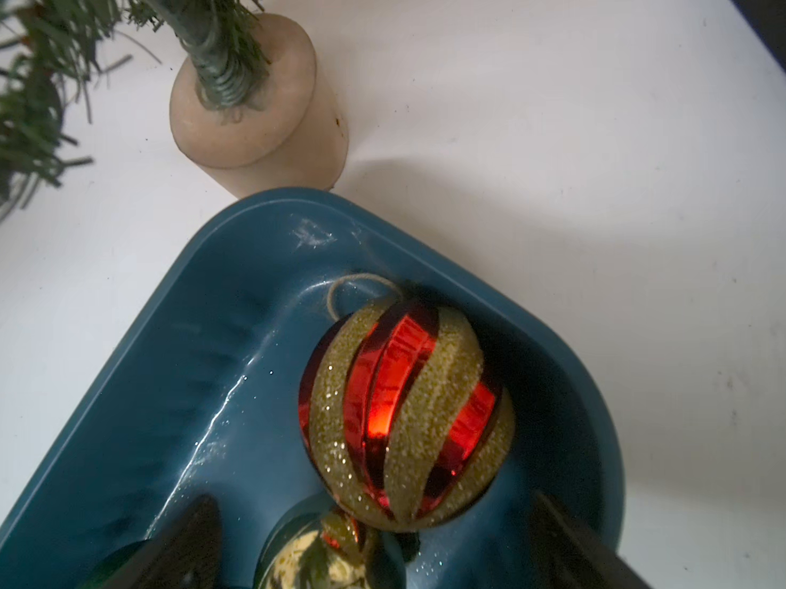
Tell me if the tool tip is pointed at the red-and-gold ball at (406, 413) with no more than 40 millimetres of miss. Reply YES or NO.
YES

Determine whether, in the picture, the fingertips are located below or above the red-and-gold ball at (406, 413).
The fingertips appear below the red-and-gold ball at (406, 413) in the picture.

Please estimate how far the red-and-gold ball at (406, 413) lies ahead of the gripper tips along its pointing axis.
Around 2.1 centimetres to go.

